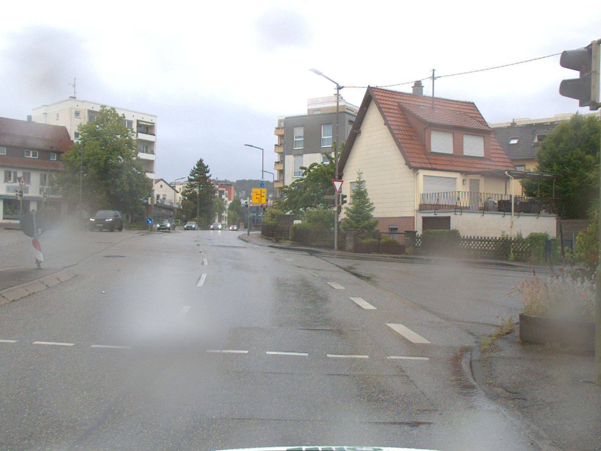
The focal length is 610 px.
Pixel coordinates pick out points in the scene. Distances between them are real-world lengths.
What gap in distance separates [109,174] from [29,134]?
15841 millimetres

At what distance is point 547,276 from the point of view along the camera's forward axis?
8.10 m

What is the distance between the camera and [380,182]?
116 ft

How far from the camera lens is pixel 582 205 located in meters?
39.7

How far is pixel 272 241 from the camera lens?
39.2m

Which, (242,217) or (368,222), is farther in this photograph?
(242,217)

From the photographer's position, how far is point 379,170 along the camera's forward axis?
35.5 metres

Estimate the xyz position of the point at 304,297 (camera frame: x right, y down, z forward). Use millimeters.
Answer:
(73, 1366, 12124)

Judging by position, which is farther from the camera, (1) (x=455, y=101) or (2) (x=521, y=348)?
(1) (x=455, y=101)

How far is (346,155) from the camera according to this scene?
3821 centimetres

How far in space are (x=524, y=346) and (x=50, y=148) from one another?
261 ft

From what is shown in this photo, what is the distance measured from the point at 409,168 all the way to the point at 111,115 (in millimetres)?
49334

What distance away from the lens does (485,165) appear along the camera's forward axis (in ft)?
116

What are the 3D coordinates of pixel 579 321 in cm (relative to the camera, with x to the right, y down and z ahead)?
(311, 102, 675)

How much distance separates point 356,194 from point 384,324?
23484 mm

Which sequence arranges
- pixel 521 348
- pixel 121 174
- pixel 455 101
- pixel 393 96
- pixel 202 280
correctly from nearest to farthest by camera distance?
1. pixel 521 348
2. pixel 202 280
3. pixel 393 96
4. pixel 455 101
5. pixel 121 174

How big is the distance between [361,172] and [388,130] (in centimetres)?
344

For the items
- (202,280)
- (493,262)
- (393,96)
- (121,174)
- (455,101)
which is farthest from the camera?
(121,174)

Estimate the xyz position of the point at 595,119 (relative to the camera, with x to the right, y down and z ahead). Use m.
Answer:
(19.54, -6.68, 40.02)

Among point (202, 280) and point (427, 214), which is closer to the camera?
point (202, 280)

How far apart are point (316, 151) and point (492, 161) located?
29311 millimetres

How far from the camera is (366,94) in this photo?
35962 mm

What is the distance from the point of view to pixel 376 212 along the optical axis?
117 ft
